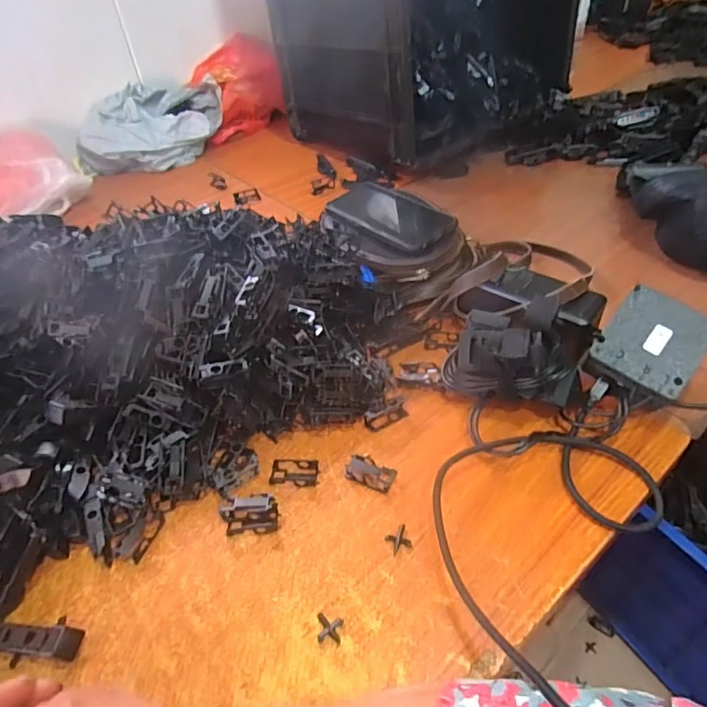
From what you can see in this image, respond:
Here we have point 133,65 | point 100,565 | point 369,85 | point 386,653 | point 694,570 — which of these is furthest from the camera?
point 133,65

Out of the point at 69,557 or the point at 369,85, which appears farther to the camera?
the point at 369,85

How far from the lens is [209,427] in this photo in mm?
422

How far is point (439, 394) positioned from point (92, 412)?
30.0cm

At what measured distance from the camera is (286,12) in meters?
0.809

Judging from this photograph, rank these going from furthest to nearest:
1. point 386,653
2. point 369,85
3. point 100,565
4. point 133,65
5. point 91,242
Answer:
1. point 133,65
2. point 369,85
3. point 91,242
4. point 100,565
5. point 386,653

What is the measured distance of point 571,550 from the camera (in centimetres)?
35.2

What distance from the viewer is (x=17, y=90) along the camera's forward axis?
836 millimetres

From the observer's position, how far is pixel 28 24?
31.91 inches

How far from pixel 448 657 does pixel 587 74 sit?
1.355 meters

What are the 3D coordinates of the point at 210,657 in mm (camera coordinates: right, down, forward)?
(-91, 193, 322)

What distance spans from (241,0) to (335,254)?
0.792 m

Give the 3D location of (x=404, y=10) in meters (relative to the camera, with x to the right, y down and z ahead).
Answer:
(0.066, -0.444, 0.654)

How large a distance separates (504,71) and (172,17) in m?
0.624

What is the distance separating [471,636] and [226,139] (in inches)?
36.52

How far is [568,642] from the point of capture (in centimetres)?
83.8

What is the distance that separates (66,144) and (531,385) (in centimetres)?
90.2

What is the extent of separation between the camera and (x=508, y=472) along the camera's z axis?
40.1 cm

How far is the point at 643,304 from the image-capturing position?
16.49 inches

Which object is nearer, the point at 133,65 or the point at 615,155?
the point at 615,155

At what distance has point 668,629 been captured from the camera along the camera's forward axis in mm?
748

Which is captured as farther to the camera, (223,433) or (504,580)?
(223,433)

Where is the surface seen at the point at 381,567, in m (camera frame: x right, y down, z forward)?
(0.020, 0.150, 0.354)
